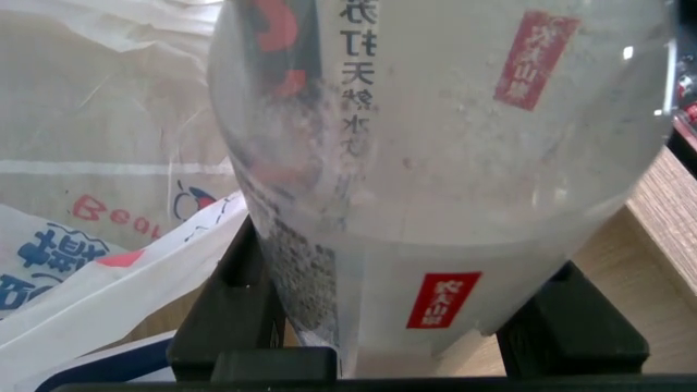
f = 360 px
| the spot at (204, 184)/the spot at (149, 230) closer to camera | the spot at (149, 230) |
| the spot at (149, 230)–the spot at (105, 133) distance | 76 mm |
| lens-to-spot at (105, 123) distance | 249 mm |
| straight-line distance the spot at (204, 184) to the spot at (52, 278) | 125 mm |
| depth reading for the spot at (52, 278) | 190 mm |
| depth reading for the spot at (58, 255) | 195 mm |
